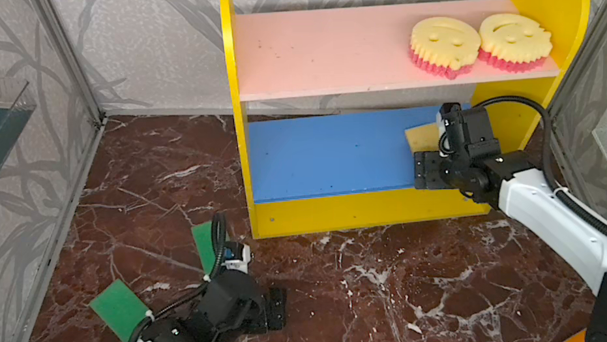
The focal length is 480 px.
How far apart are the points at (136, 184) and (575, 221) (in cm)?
88.8
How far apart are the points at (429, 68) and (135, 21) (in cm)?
68.9
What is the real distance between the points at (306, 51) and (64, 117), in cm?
69.8
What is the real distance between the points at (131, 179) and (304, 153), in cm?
42.8
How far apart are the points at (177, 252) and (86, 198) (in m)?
0.265
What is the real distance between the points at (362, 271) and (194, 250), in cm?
34.4
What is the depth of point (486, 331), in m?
0.880
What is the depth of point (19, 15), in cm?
96.3
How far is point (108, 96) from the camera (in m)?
1.237
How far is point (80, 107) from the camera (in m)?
1.208
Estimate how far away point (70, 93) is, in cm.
116.9
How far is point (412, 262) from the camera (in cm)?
97.2
